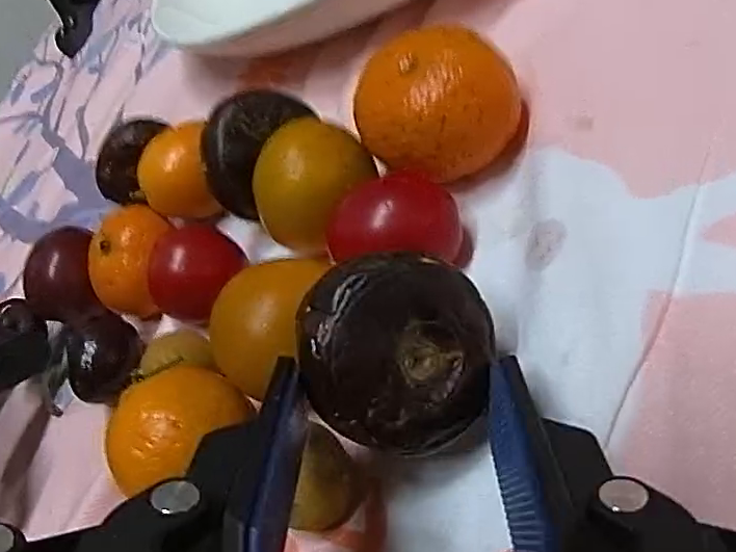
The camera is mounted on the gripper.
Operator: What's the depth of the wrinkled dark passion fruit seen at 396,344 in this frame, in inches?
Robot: 4.5 in
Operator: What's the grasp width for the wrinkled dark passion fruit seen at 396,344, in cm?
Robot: 3.7 cm
